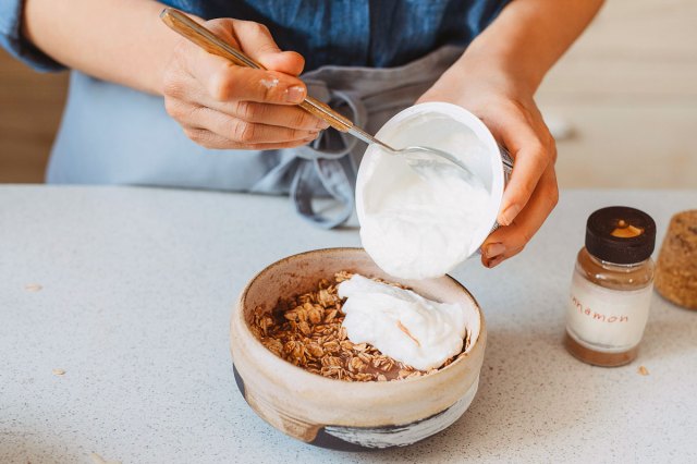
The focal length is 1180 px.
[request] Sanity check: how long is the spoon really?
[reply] I make the spoon about 19.3 cm.
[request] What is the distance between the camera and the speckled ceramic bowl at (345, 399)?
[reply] Close to 63.8 cm.
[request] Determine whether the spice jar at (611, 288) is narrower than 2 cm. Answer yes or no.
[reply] No
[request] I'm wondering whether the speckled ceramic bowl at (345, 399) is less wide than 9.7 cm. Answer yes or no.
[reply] No
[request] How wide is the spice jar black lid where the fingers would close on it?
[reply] Something like 4.3 cm.
